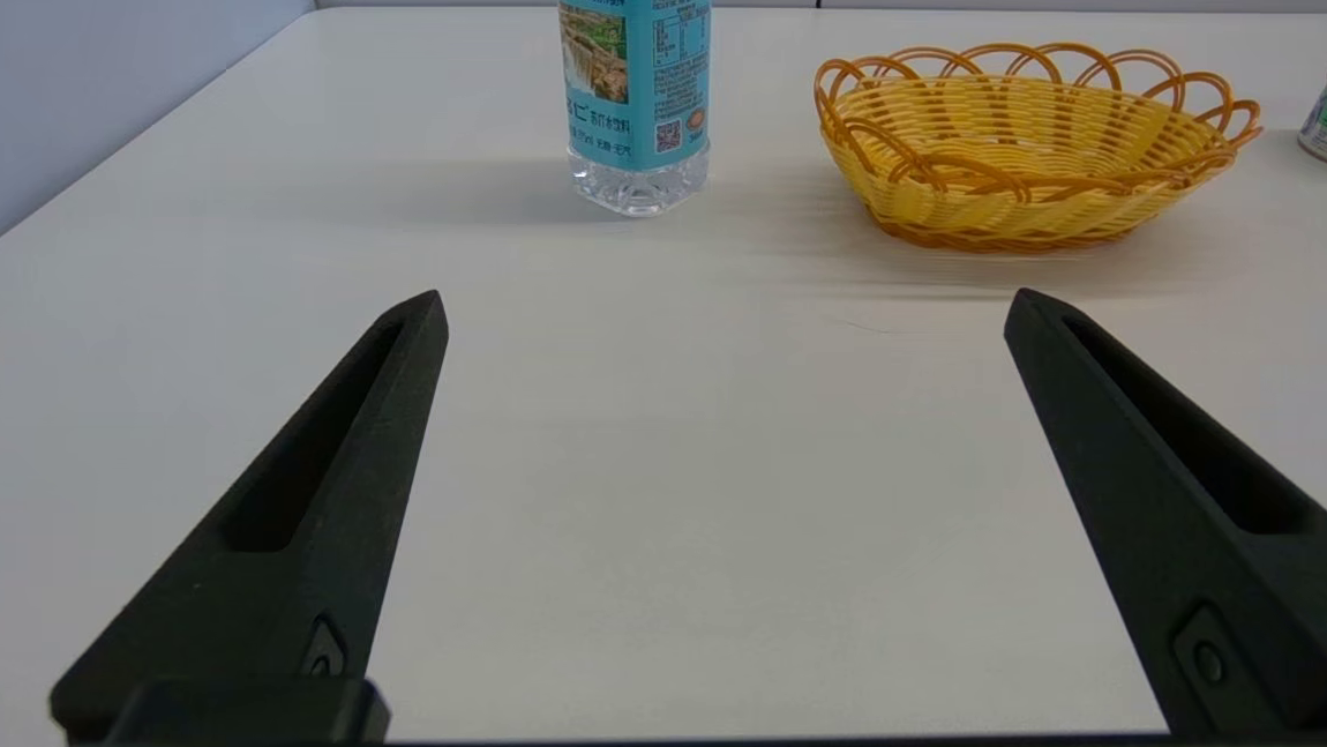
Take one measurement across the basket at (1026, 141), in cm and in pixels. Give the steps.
Real span ≈ 16.3 cm
Edge pixels: (827, 148), (1243, 148)
Span in pixels = 1243 - 827 = 416 px
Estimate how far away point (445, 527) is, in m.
0.213
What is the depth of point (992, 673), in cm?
17.9
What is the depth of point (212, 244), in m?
0.328
